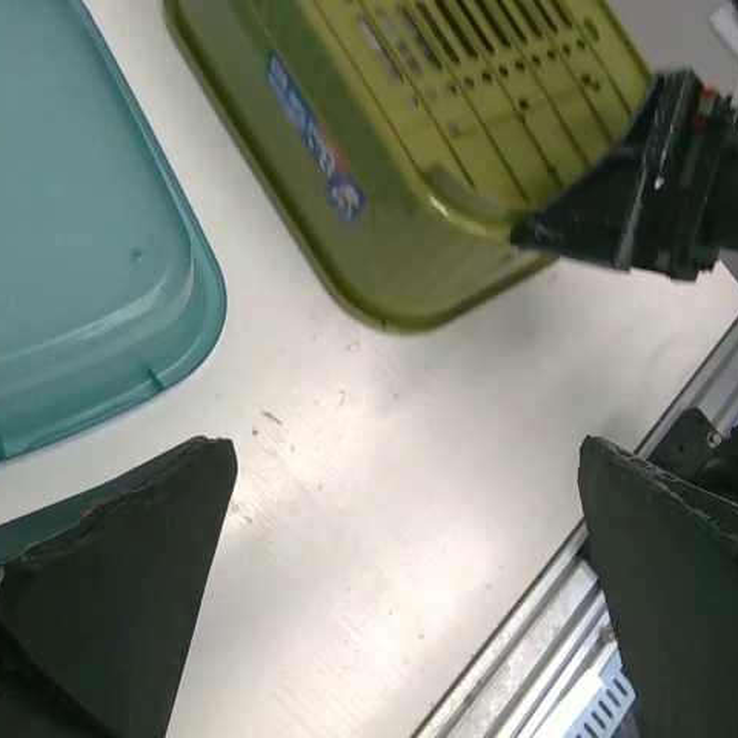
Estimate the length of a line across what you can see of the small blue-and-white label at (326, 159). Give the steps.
Real size ≈ 11.8 cm
Opposite edges: (273, 53), (357, 218)
Size in pixels = √((357 − 273)² + (218 − 53)²) = 185 px
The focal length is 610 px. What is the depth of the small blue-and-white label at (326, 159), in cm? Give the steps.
Distance = focal length × real size ÷ size in pixels = 610 × 11.8 ÷ 185 = 38.9 cm
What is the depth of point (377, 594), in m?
0.435
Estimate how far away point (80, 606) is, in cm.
8.4
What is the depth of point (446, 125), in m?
0.368
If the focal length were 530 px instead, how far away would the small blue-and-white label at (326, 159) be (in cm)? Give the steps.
Distance = focal length × real size ÷ size in pixels = 530 × 11.8 ÷ 185 = 33.8 cm
